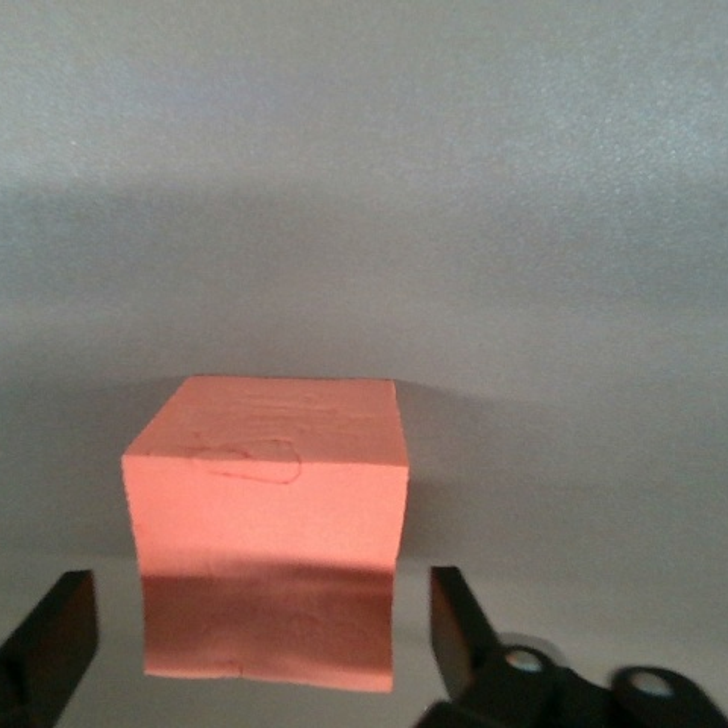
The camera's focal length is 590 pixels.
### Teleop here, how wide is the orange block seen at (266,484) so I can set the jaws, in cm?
6.1 centimetres

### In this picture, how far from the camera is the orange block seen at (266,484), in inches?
5.1 inches

